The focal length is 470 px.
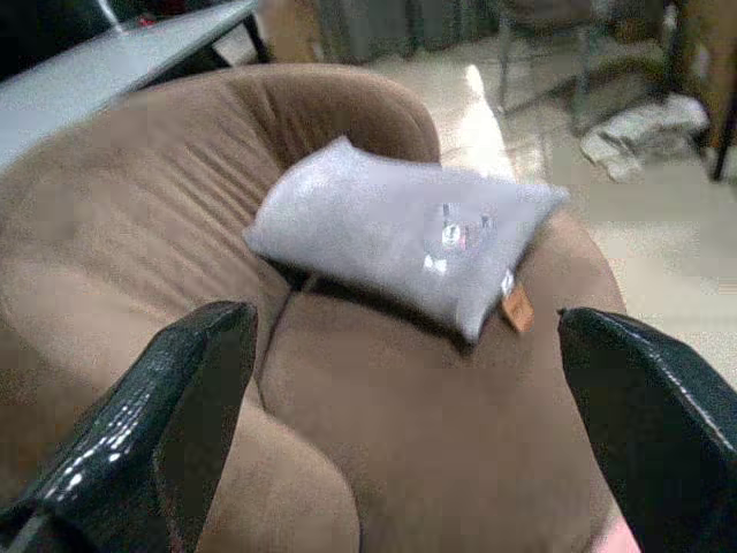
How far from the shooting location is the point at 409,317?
0.63m

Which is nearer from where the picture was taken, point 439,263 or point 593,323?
point 593,323

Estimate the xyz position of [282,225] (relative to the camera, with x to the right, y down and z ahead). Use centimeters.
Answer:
(-13.1, -7.6, 69.1)

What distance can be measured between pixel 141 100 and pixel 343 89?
0.33 m

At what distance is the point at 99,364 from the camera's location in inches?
15.96

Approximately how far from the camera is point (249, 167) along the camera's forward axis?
78.0 centimetres

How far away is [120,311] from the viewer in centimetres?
49.5

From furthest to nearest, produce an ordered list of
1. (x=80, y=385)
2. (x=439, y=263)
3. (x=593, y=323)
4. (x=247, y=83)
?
(x=247, y=83) > (x=439, y=263) > (x=80, y=385) > (x=593, y=323)

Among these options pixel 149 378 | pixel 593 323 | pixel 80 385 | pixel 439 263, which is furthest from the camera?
pixel 439 263

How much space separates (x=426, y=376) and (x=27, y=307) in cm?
41.6

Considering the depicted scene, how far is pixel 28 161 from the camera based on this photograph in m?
0.59

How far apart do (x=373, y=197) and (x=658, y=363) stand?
1.861 feet

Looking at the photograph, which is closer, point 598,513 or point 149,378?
point 149,378

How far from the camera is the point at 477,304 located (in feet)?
1.66

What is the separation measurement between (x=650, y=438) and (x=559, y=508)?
43.4 cm

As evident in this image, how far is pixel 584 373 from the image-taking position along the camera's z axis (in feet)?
0.32

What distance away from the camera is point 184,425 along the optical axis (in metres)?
0.07

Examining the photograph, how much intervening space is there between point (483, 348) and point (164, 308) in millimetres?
384

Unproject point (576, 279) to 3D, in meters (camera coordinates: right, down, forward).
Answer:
(0.267, 0.002, 0.619)

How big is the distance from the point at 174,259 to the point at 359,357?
0.897ft

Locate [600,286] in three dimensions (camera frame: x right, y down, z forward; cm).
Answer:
(29.4, 1.1, 60.9)

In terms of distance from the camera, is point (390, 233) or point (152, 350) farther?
point (390, 233)

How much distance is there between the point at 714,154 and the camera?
1.24 meters
